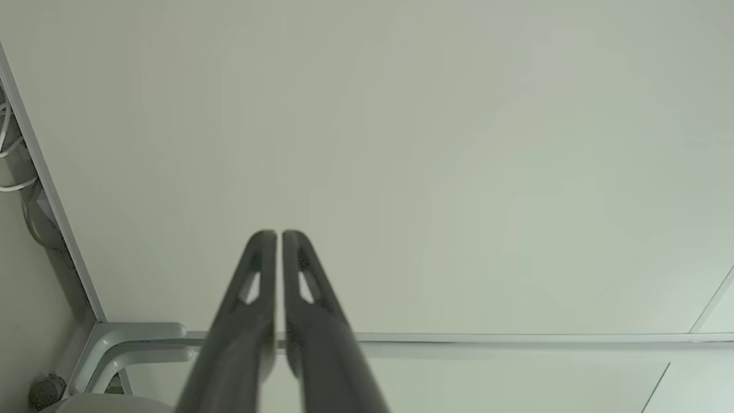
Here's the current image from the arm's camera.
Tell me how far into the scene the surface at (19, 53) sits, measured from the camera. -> approximately 0.55 metres
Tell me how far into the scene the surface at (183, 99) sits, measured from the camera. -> approximately 0.62 metres
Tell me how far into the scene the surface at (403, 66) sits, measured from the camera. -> approximately 0.63 metres
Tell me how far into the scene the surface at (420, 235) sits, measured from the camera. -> approximately 0.79 metres
